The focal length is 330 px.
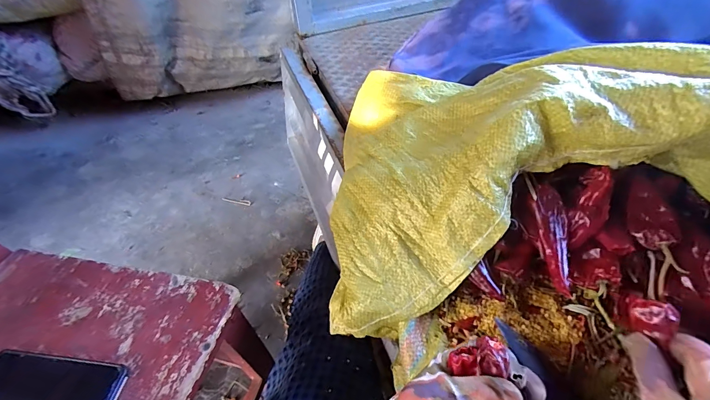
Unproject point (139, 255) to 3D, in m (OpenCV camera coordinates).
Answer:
(-0.834, 0.214, 1.278)

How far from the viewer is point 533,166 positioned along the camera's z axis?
327 mm

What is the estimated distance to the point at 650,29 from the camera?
487 mm

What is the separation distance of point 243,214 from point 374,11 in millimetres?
874

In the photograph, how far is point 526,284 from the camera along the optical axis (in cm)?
37.7

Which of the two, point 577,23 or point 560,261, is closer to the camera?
point 560,261

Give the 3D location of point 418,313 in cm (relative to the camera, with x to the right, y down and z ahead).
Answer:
(6.7, 12.0, 34.9)

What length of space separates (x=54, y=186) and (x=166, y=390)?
2.47m

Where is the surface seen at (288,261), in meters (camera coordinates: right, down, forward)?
(-0.224, 0.206, 1.108)

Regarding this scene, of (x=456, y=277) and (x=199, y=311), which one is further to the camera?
(x=199, y=311)

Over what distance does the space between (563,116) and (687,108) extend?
0.08 meters

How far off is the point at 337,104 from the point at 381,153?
0.983 feet

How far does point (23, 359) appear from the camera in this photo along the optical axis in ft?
1.33

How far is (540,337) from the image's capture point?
329 mm

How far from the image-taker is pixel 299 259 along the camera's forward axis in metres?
1.11

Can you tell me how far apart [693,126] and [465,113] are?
0.19 meters

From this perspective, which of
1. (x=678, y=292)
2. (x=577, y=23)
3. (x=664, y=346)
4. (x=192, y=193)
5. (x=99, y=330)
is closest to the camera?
(x=664, y=346)

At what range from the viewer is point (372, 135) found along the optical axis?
17.54 inches

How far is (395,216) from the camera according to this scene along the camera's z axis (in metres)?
0.38

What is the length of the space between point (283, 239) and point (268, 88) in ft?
4.48

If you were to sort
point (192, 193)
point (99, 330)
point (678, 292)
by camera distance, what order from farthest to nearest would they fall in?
1. point (192, 193)
2. point (99, 330)
3. point (678, 292)

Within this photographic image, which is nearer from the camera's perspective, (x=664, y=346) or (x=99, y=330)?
(x=664, y=346)

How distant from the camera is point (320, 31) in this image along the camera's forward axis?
2.978 ft
